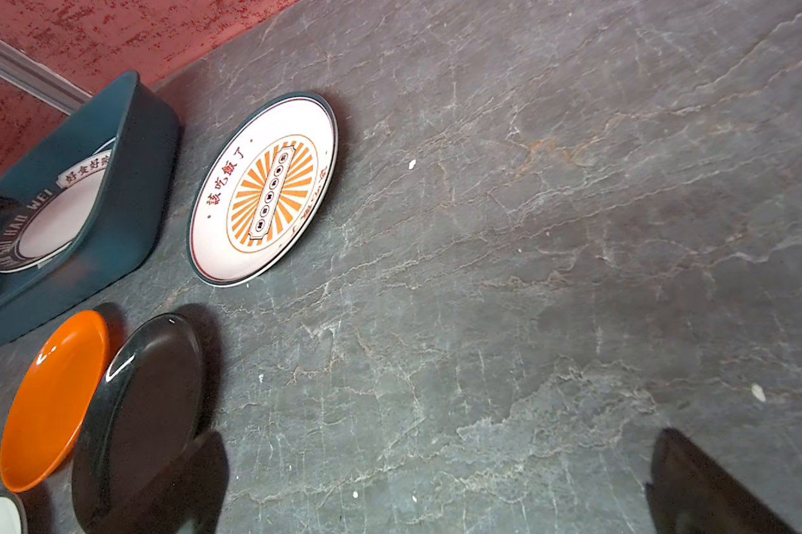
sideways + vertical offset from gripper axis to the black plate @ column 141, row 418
0.233 metres left / 0.210 metres down
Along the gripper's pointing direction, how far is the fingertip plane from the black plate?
0.185 metres
